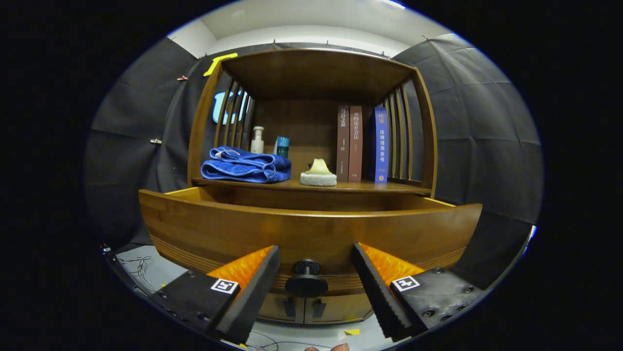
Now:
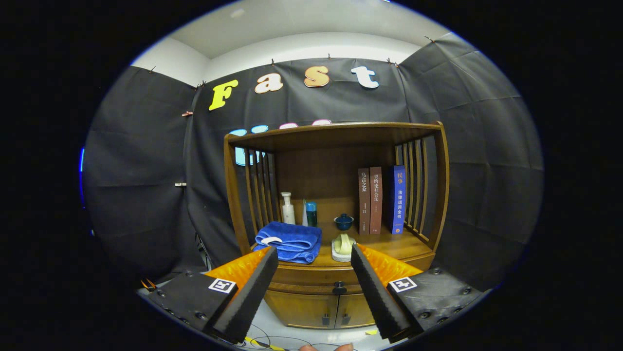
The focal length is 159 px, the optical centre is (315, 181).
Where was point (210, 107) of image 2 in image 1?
[205, 73]
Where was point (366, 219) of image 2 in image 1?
[344, 159]
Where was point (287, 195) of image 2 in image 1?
[259, 128]
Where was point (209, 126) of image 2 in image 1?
[198, 89]
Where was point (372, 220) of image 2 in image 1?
[351, 160]
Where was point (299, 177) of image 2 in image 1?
[276, 122]
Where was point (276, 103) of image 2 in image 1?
hidden
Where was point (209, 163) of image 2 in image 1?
[188, 122]
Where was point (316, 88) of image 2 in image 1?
hidden
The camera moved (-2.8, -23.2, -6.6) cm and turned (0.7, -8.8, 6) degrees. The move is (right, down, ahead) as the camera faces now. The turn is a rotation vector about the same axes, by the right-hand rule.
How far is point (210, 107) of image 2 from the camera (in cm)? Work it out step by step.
In image 1: (205, 73)
Lens distortion: too large to triangulate
Depth by eye ≈ 98.1 cm
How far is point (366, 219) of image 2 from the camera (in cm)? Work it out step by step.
In image 1: (344, 159)
Lens distortion: too large to triangulate
Depth by eye ≈ 51.7 cm
